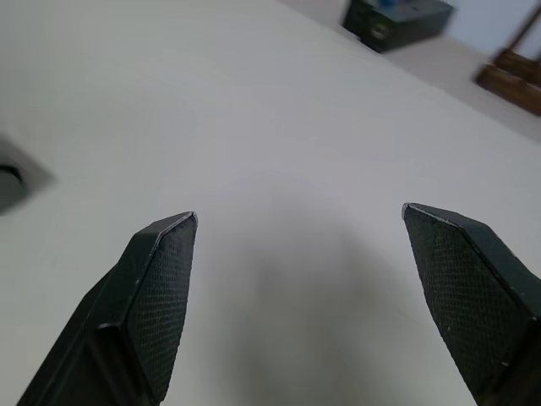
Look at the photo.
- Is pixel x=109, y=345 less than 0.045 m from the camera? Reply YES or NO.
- NO
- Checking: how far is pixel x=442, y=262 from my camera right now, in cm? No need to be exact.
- 8 cm
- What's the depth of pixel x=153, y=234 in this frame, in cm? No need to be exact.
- 8 cm
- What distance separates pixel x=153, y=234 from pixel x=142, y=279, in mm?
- 14 mm
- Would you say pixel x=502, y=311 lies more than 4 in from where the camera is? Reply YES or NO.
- NO
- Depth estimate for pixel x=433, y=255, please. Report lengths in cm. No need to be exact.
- 8 cm
